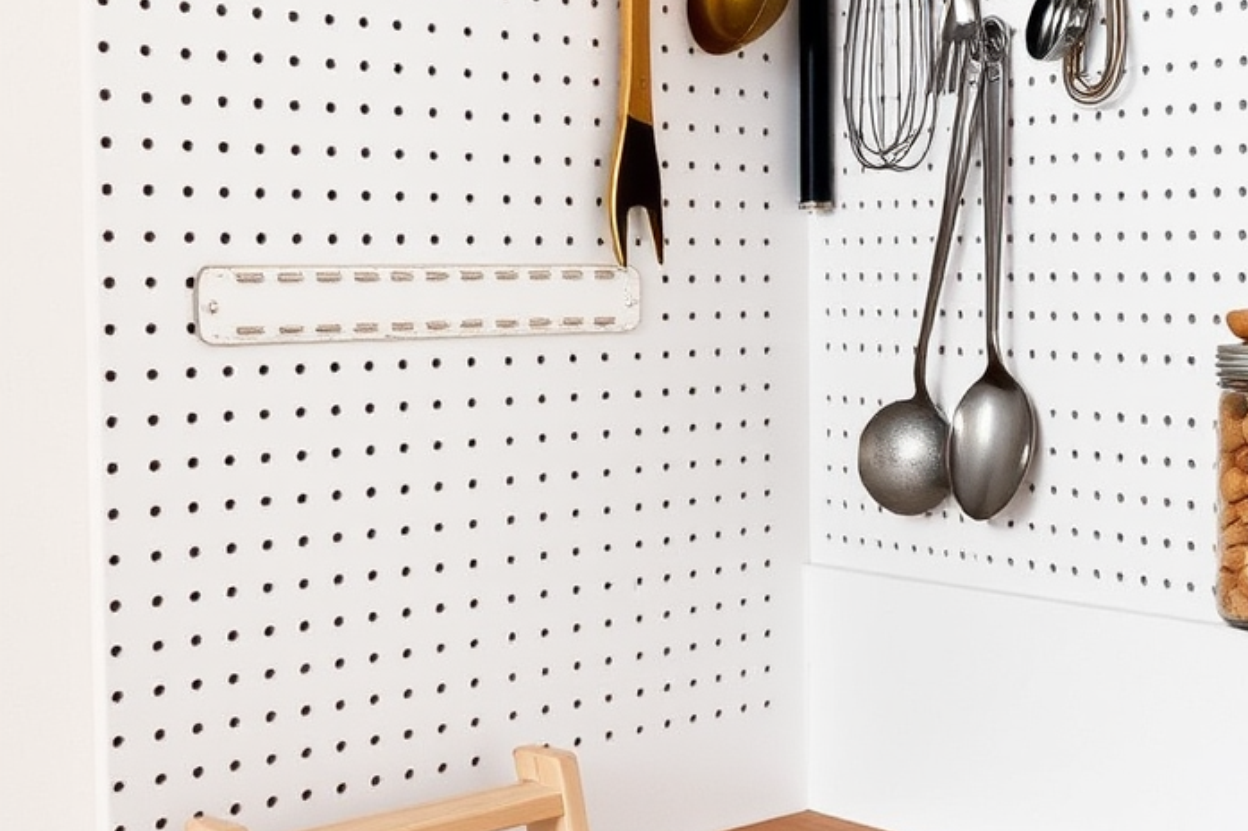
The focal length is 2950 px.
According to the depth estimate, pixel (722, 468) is 5 ft from the camera.
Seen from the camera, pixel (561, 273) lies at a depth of 4 ft.
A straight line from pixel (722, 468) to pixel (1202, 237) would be 1 ft long.
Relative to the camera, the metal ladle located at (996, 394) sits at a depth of 4 ft.
